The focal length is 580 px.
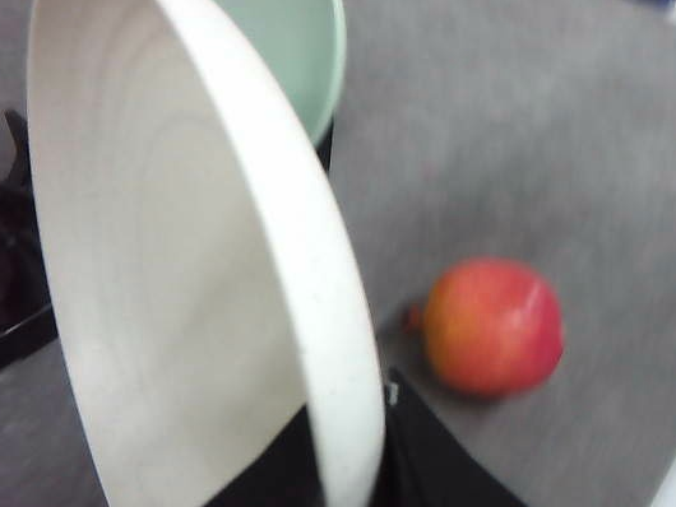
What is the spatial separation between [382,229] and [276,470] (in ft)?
1.179

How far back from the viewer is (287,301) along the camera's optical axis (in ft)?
0.258

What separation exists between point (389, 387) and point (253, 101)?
63 millimetres

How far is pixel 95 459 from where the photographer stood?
23.2cm

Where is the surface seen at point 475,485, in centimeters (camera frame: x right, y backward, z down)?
(1.9, -8.1, 3.3)

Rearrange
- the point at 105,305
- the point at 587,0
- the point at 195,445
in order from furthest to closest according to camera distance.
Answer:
1. the point at 587,0
2. the point at 105,305
3. the point at 195,445

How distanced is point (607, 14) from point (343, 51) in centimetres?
52.3

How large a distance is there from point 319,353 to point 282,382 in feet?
0.268

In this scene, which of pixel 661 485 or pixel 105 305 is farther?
pixel 661 485

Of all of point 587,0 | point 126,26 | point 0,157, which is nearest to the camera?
point 126,26

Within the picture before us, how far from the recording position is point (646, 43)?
0.666 m

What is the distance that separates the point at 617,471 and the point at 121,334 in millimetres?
277

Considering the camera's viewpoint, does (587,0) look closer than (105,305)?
No

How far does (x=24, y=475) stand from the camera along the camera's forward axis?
12.12 inches

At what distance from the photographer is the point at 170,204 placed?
185 millimetres

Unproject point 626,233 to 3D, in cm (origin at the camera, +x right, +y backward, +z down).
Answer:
(23.1, -45.5, -1.6)

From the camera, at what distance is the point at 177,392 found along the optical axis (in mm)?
209

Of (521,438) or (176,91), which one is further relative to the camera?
(521,438)

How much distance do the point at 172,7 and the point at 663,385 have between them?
0.381 m

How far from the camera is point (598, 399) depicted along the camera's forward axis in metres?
0.356

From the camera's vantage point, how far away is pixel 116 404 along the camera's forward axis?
0.763 ft

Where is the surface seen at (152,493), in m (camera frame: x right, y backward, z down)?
(-0.067, -0.214, 0.087)

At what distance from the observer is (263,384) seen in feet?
0.544
